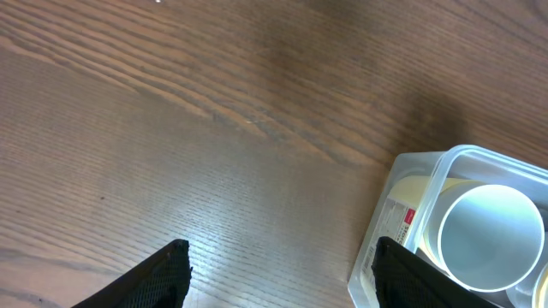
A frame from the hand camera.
In the pointing direction, the distance still to close between the jaws and the container seen at <468, 162> is 11.9 cm.
The forward offset of the white cup seen at <484, 232> from the gripper's fingertips along the gripper's pointing direction is 10.8 cm.
